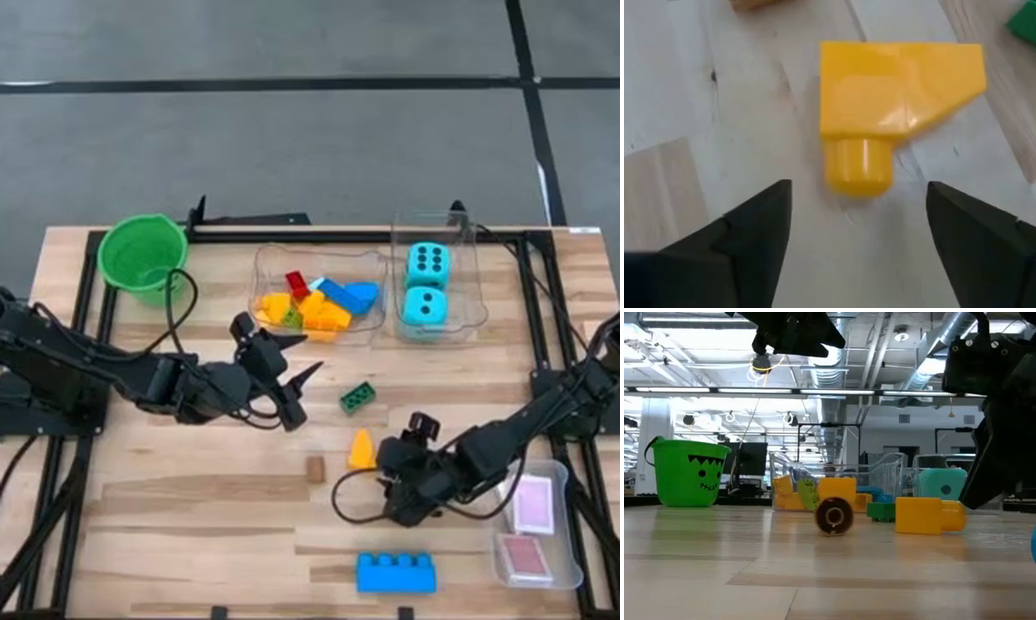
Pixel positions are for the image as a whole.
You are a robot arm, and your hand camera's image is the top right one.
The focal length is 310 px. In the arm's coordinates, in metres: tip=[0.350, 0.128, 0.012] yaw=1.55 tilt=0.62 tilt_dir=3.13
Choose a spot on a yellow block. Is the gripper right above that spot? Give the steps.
Yellow block: at (892, 89)
Going straight down, the gripper lands at: (860, 192)
Offset right in the image ≈ 0.012 m
Offset up in the image ≈ 0.037 m
Image right, in the arm's axes = (cos(yaw), sin(yaw)) = (cos(1.55), sin(1.55)) = (0.021, 1.000)
Image up, in the arm's axes = (-sin(yaw), cos(yaw)) = (-1.000, 0.021)
Move = offset right × image right + offset up × image up = 0.012 × (0.021, 1.000) + 0.037 × (-1.000, 0.021) = (-0.037, 0.013) m
Goal = tip + move = (0.350, 0.128) + (-0.037, 0.013) = (0.313, 0.141) m
Length of the move = √((-0.037)² + 0.013²) = 0.039 m
Lined up (within 0.02 m)? 0.039 ≥ 0.02, so no
